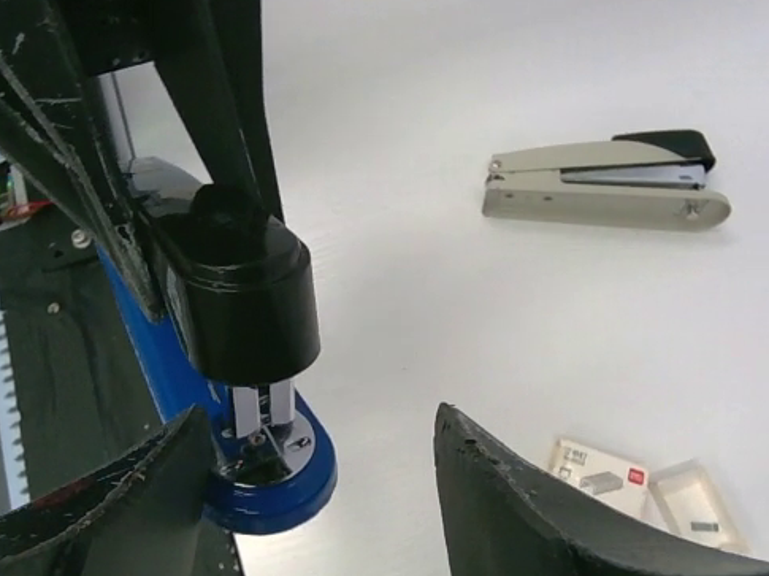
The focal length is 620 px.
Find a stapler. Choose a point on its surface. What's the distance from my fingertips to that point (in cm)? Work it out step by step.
Where the fingertips would meet: at (322, 421), depth ≈ 14.9 cm
Stapler: at (635, 180), depth ≈ 40.2 cm
Forward = object depth − fingertip depth = 40.2 − 14.9 = 25.3 cm
Right of the fingertips ≈ 19.7 cm
Down from the fingertips ≈ -12.2 cm
Total distance = √(forward² + right² + down²) = √(25.3² + 19.7² + (-12.2)²) = 34.3 cm
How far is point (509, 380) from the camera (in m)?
0.392
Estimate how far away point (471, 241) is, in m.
0.423
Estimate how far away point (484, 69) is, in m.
0.465
